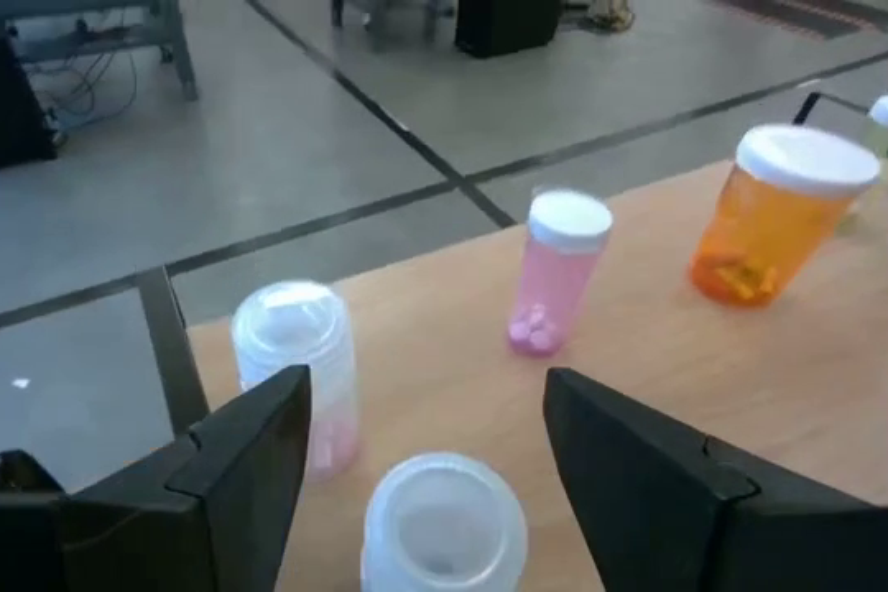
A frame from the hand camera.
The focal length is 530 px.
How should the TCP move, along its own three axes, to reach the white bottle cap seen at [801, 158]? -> right by 14.5 cm / up by 3.8 cm / forward by 10.9 cm
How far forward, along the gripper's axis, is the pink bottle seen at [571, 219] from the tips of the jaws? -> about 8.2 cm
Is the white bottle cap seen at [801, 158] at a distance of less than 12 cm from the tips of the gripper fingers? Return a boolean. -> false
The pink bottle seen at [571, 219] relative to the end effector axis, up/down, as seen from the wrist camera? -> up by 2.0 cm
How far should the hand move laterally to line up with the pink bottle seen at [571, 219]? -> right by 5.1 cm
